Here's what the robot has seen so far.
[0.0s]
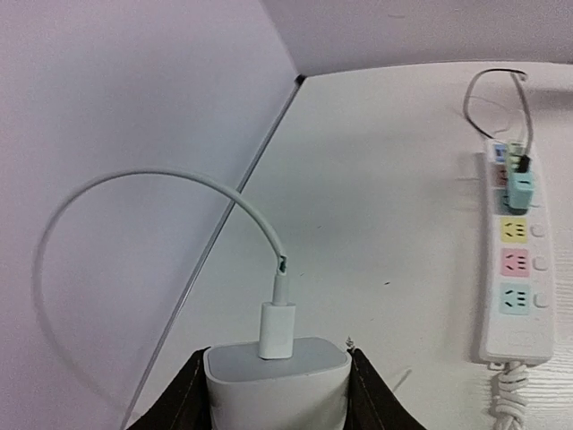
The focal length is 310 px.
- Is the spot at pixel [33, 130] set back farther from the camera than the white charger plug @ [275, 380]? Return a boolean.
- true
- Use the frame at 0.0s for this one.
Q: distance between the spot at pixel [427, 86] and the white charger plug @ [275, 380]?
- 62.5 centimetres
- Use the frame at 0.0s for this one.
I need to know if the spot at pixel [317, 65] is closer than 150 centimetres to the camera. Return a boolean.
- true
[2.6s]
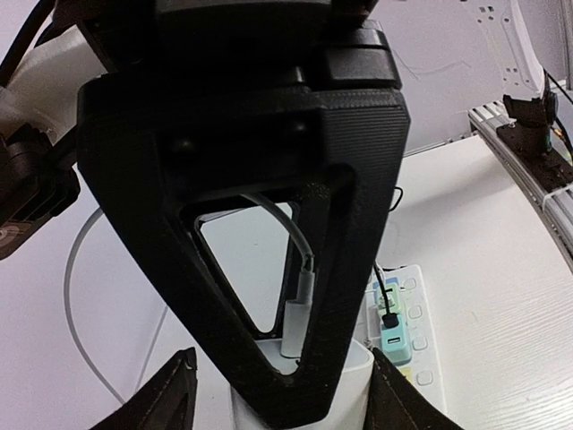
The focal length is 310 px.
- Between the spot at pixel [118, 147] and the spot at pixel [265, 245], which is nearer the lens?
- the spot at pixel [118, 147]
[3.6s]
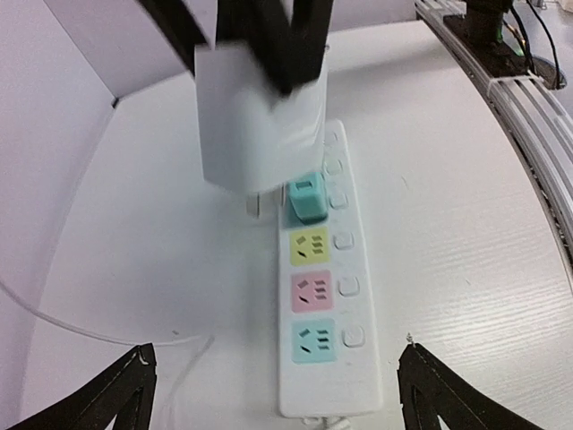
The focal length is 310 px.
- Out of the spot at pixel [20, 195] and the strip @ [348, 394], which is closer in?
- the strip @ [348, 394]
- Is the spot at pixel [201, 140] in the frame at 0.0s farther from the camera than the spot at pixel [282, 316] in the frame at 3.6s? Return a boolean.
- true
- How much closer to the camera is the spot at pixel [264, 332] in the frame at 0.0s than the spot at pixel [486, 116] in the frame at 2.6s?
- 45.1 centimetres
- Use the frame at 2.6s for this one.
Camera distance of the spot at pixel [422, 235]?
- 43.5 centimetres
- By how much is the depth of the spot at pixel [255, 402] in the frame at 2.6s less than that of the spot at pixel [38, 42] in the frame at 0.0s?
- 20.2 centimetres
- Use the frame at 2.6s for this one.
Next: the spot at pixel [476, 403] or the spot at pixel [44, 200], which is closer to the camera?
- the spot at pixel [44, 200]
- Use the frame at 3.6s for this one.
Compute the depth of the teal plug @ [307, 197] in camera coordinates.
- 24.4 centimetres
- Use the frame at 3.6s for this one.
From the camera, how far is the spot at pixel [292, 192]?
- 24.8 centimetres
